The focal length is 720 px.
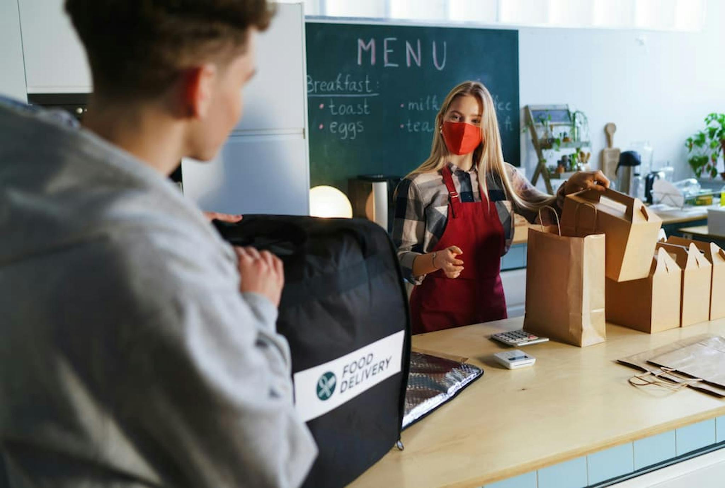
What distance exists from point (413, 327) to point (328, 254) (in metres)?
1.28

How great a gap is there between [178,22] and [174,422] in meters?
0.37

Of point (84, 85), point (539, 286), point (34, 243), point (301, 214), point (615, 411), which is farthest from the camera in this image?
point (301, 214)

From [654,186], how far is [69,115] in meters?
3.82

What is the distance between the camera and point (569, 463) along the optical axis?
1211 millimetres

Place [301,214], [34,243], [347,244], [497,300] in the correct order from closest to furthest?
[34,243]
[347,244]
[497,300]
[301,214]

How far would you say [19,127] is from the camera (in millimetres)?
703

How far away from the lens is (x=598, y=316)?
1676 mm

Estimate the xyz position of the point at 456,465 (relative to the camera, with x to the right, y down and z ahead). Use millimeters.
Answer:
(149, 351, 1141)

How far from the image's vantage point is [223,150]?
9.93 ft

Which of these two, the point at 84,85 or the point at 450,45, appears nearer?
the point at 84,85

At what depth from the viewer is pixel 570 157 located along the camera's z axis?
4.16m

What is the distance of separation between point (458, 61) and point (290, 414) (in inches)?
133

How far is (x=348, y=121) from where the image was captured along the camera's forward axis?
143 inches

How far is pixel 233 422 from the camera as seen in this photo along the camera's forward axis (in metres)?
0.68

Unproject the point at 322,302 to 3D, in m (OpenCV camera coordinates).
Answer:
(-0.06, 0.08, 1.01)

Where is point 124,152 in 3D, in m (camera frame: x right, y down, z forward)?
(-0.24, -0.09, 0.71)

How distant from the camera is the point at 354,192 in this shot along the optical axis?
11.9ft

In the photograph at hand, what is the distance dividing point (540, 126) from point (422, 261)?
241cm

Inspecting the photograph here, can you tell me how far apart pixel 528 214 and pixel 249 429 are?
1673mm

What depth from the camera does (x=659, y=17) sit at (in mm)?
4602

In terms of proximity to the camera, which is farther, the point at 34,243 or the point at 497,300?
the point at 497,300

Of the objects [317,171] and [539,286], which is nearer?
[539,286]
